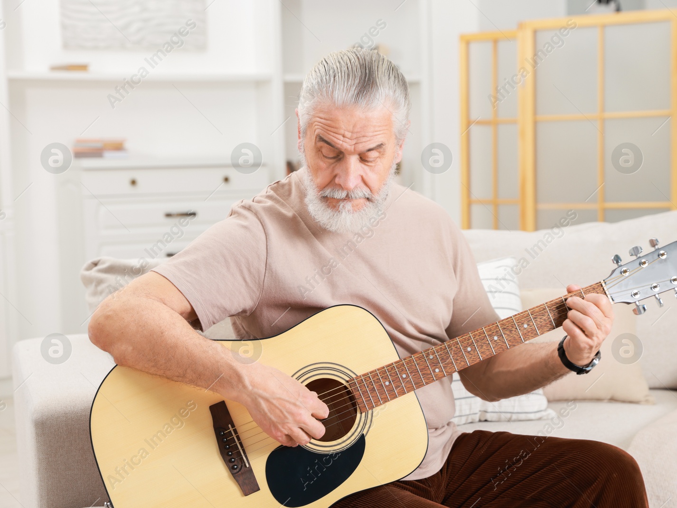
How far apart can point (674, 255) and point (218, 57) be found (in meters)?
3.61

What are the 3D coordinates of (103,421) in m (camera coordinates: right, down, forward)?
(-0.41, 0.29, 1.17)

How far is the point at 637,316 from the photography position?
2032mm

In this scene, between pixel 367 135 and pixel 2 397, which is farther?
pixel 2 397

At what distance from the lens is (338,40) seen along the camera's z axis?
4434 mm

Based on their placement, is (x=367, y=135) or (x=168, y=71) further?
(x=168, y=71)

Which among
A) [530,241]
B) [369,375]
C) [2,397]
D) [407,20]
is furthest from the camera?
[407,20]

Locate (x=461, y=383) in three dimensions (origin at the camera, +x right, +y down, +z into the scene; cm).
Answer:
(33, 35, 181)

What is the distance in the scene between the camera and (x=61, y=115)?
3.98 meters

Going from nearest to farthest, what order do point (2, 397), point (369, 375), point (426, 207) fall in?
1. point (369, 375)
2. point (426, 207)
3. point (2, 397)

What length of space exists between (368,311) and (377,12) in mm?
3600

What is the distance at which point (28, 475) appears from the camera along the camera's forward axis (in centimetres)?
150

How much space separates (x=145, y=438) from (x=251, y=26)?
3665mm

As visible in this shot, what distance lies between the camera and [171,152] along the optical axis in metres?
4.23

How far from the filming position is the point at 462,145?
14.7 feet

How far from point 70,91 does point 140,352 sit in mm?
3265

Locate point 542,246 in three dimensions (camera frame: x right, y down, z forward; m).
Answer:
(0.65, -0.02, 2.13)

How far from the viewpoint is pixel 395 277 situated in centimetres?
143

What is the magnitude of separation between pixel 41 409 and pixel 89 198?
8.16 feet

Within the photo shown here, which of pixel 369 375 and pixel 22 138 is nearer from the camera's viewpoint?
pixel 369 375

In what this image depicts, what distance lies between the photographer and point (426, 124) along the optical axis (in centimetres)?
427

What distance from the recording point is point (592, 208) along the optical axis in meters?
4.32

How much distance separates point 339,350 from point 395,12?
145 inches
